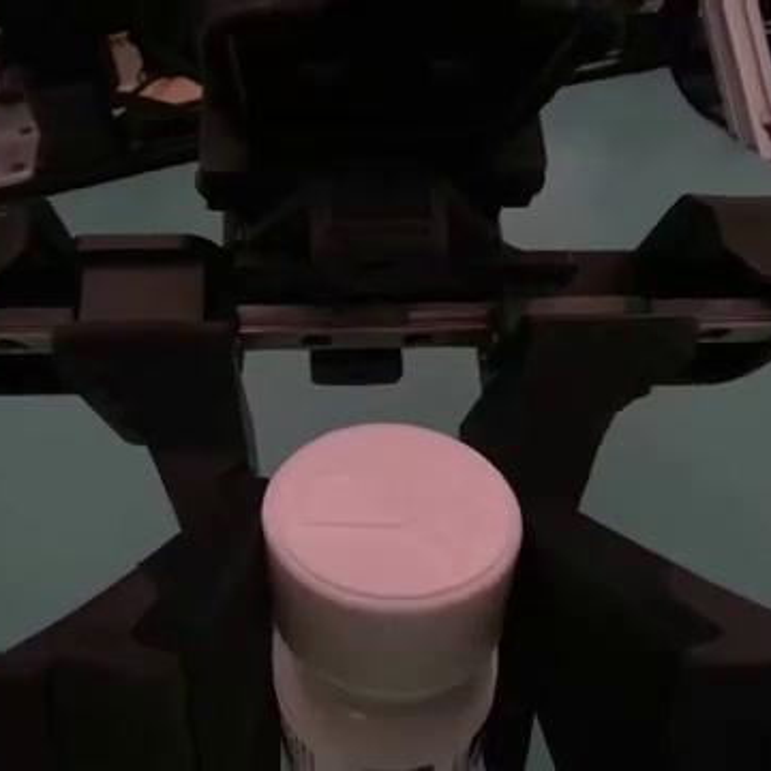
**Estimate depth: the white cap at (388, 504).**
It's roughly 9.2 centimetres from the lens.

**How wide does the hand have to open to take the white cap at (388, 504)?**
About 3.0 centimetres.

